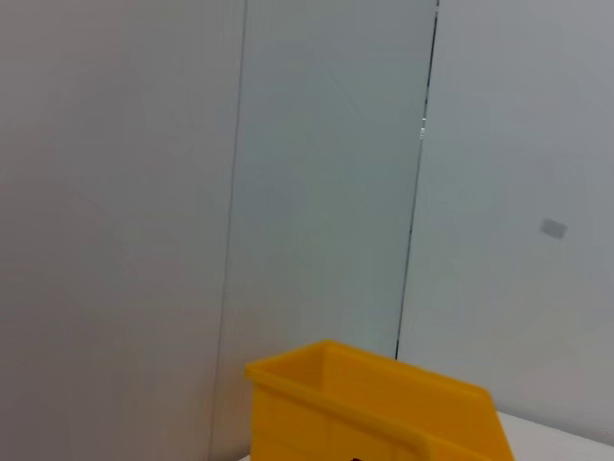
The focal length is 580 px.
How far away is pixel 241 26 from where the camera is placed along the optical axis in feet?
1.77

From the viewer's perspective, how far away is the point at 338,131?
69.0 centimetres

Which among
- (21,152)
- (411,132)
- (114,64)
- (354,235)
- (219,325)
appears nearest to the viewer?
(21,152)

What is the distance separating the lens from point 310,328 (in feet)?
2.31

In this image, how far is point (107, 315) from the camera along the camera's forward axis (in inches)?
18.47

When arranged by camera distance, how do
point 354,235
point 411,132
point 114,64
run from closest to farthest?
point 114,64 < point 354,235 < point 411,132

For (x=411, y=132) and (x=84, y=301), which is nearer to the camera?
(x=84, y=301)

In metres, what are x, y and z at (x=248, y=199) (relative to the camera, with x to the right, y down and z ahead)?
(-0.051, -0.033, 0.581)

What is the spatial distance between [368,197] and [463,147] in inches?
7.00

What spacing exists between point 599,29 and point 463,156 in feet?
0.75

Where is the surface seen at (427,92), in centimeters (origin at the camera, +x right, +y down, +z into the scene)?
(18.8, -20.7, 86.5)

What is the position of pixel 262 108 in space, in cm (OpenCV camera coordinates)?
(-3.7, -12.3, 57.8)

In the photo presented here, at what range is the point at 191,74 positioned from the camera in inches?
19.72

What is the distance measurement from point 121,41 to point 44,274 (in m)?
0.18

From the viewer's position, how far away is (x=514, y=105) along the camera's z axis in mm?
804

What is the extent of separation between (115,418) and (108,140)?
22.9 cm

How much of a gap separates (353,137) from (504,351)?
0.37 meters

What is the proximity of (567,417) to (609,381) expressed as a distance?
0.242 feet

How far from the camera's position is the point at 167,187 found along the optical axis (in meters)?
0.50

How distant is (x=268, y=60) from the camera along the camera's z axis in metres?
0.58

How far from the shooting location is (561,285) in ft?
2.56

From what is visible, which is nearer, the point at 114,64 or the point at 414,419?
the point at 114,64

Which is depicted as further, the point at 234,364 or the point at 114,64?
the point at 234,364
